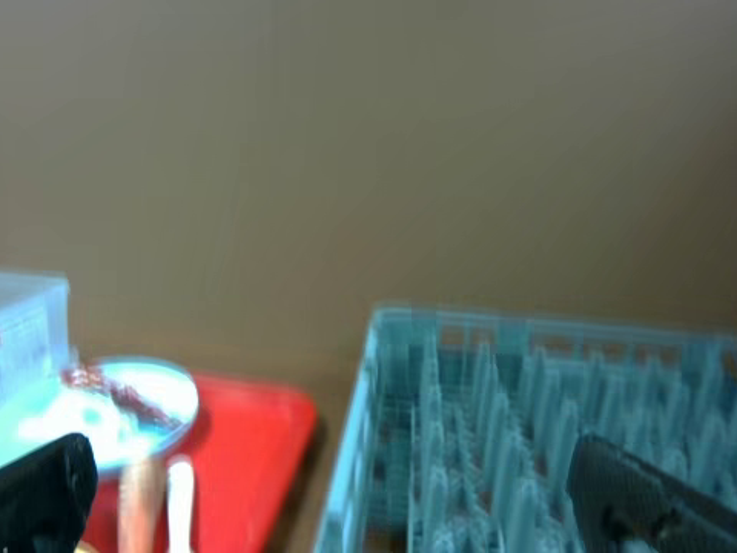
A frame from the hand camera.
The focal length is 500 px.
far object point (x=94, y=410) vs point (x=499, y=220): Point (x=499, y=220)
range to point (x=734, y=71): 52.6 centimeters
distance point (x=137, y=155) to point (x=536, y=374): 55.2 centimeters
point (x=536, y=374) depth estimate: 52.1 centimeters
depth to point (x=697, y=314): 59.2 centimeters
sensor-to-point (x=644, y=143) distance: 55.6 centimeters
lens-to-point (x=137, y=155) distance: 63.3 centimeters
